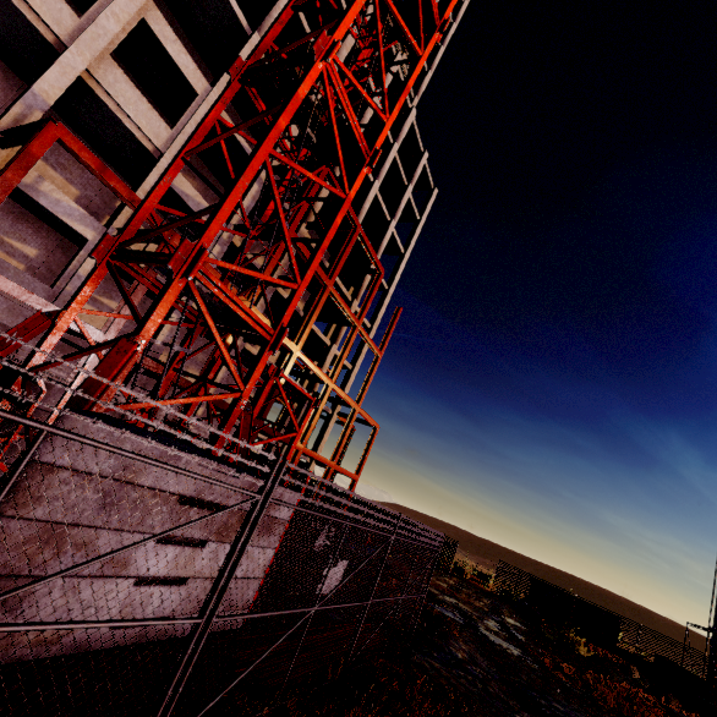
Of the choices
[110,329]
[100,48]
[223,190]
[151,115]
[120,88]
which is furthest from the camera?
[223,190]

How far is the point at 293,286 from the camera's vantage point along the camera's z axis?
8.03 m

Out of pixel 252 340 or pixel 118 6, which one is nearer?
pixel 118 6

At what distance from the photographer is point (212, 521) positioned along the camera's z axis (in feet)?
17.9

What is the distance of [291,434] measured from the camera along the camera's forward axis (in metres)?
12.3

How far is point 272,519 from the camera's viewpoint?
21.7ft

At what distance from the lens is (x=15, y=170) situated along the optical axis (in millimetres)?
9283

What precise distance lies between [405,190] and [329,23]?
27.0m

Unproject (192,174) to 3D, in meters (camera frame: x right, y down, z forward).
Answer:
(-9.18, -10.11, 21.47)

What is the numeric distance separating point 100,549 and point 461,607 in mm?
19198

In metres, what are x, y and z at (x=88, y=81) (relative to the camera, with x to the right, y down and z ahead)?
(-9.45, -9.66, 13.59)

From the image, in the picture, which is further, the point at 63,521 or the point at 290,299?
the point at 290,299

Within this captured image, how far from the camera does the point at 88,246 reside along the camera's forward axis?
14.4m

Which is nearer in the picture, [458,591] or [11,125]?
[11,125]

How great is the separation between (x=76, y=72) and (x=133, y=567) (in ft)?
53.1

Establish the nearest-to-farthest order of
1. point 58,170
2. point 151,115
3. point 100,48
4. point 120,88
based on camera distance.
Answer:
point 100,48
point 120,88
point 151,115
point 58,170

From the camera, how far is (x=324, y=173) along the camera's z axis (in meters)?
18.6

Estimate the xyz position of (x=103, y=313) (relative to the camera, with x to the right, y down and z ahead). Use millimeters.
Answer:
(-4779, -828, 7215)

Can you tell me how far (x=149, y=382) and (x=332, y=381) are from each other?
941 centimetres

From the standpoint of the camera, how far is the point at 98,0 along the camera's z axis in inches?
523

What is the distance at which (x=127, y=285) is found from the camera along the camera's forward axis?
64.6 feet

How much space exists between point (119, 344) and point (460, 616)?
57.3 feet

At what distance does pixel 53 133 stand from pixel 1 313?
21.3 feet
